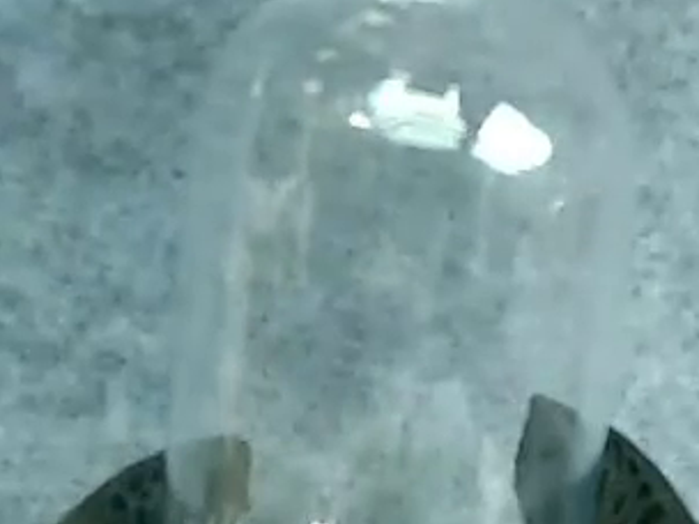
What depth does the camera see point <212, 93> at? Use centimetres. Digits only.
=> 10.9
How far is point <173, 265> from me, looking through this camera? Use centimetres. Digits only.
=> 11.3
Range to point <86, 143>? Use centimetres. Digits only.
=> 11.0
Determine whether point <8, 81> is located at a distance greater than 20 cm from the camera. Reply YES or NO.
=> NO
